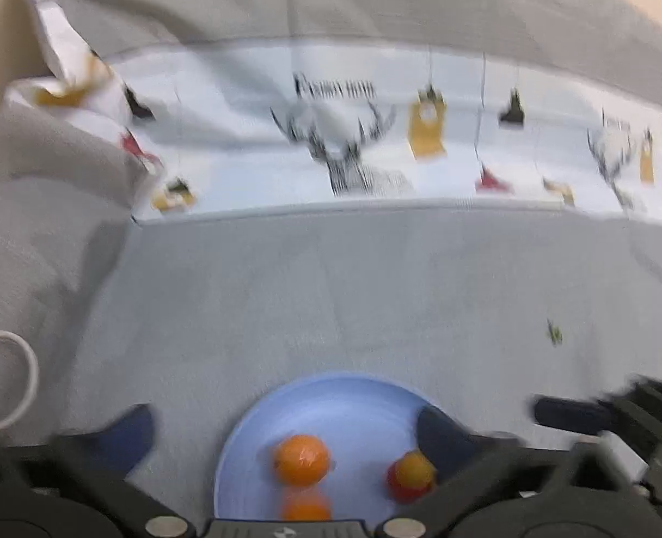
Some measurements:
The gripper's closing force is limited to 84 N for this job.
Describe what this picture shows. A robot gripper is over a light blue plate holding small orange and red-and-yellow round items, on a grey cloth with a white printed band showing deer heads and hanging ornaments.
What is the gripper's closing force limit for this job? The closing force limit is 84 N.
How far do you reckon the white printed sheet at column 354, row 132 is from point column 393, row 107? 7.7 cm.
closer one? point column 524, row 238 / point column 568, row 423 Point column 568, row 423.
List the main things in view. Plate, small round items, grey cloth, printed white band, gripper parts
Is point column 479, row 59 set back farther from the camera than the light blue plate at column 332, row 399? Yes.
How far does the camera sit from the white printed sheet at column 354, row 132? 59.9 cm.
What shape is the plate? The plate is round.
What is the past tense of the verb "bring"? Brought
